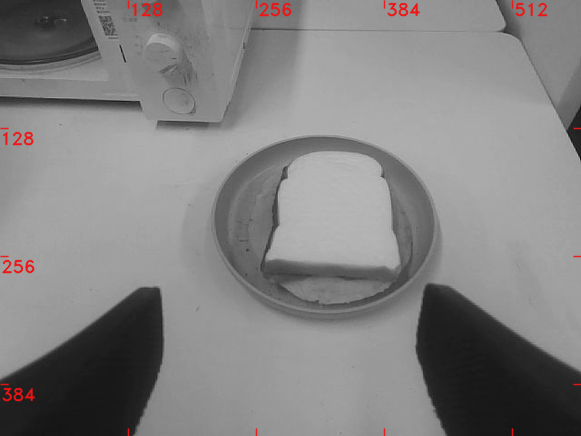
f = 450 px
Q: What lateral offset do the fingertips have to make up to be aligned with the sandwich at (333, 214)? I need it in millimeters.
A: right 43 millimetres
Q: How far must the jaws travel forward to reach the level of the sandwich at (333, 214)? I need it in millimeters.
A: ~265 millimetres
